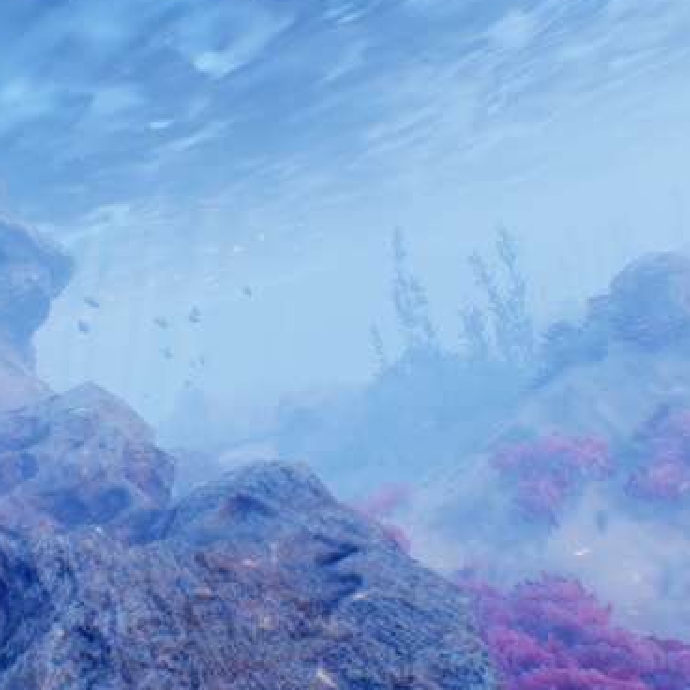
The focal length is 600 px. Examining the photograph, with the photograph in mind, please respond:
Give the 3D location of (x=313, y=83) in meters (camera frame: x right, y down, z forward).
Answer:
(-1.12, -8.13, 19.49)

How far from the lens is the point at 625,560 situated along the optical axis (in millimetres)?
11492

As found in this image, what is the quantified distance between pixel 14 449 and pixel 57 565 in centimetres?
773

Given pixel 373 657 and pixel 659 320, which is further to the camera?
pixel 659 320

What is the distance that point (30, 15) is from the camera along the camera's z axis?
11883 millimetres

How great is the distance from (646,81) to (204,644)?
3499cm

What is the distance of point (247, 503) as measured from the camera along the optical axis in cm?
726

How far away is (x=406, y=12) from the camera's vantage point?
55.6 ft

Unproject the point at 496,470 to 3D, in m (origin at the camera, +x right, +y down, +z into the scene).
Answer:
(3.83, 3.30, 15.80)

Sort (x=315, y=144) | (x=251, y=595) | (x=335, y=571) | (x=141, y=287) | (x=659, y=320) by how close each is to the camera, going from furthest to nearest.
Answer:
(x=141, y=287) > (x=315, y=144) > (x=659, y=320) > (x=335, y=571) > (x=251, y=595)

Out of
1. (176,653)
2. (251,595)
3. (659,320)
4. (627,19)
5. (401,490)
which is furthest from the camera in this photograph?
(627,19)

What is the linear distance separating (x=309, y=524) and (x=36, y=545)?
9.49 ft

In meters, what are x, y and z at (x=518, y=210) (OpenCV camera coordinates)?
(19.18, -14.91, 71.96)

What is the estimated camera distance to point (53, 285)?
1965 centimetres

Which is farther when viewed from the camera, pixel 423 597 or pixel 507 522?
pixel 507 522

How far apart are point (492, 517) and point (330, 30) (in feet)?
42.9

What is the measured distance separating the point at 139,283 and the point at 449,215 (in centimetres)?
3017

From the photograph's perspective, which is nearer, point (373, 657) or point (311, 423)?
point (373, 657)

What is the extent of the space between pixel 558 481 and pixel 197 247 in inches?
1223

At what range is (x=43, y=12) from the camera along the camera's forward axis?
11.9 m

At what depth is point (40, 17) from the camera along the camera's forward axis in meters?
12.0

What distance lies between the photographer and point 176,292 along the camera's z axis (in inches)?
2287

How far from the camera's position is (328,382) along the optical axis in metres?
33.9
